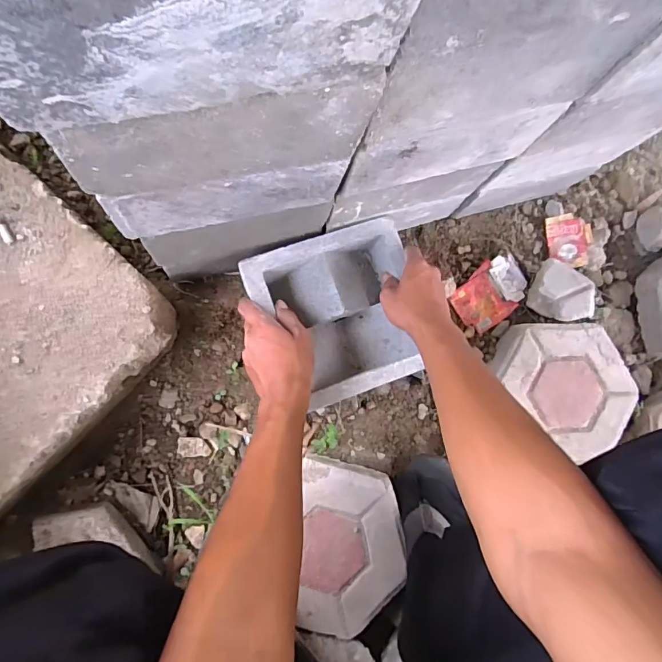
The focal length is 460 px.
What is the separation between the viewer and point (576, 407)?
642mm

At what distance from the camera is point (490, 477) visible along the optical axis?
0.322m

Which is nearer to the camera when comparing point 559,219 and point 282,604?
point 282,604

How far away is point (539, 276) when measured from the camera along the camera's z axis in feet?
2.221

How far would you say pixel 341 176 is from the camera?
0.414m

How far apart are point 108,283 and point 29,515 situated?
1.058ft

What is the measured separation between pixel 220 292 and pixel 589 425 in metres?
0.547

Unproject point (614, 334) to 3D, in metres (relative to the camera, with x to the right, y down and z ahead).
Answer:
(0.437, 0.006, 0.706)

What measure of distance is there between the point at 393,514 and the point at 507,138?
0.449 meters

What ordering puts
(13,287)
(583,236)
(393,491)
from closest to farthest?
(13,287)
(393,491)
(583,236)

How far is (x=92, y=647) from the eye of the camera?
0.803 ft

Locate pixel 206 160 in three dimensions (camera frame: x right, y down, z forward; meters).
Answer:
(-0.086, -0.118, 0.318)

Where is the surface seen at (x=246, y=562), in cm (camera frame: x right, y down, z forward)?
(-5.6, 15.4, 30.5)

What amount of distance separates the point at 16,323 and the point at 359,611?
1.741 ft

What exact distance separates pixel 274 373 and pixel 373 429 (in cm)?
22.0

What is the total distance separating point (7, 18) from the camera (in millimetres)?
167

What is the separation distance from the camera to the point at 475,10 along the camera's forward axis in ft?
0.813

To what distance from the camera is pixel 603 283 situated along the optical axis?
28.30 inches

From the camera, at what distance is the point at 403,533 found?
0.577 m

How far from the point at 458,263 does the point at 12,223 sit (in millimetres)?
583

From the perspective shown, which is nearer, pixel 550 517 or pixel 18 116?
pixel 18 116

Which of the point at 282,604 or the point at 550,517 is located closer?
the point at 550,517

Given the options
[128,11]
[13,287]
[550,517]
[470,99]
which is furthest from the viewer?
[13,287]
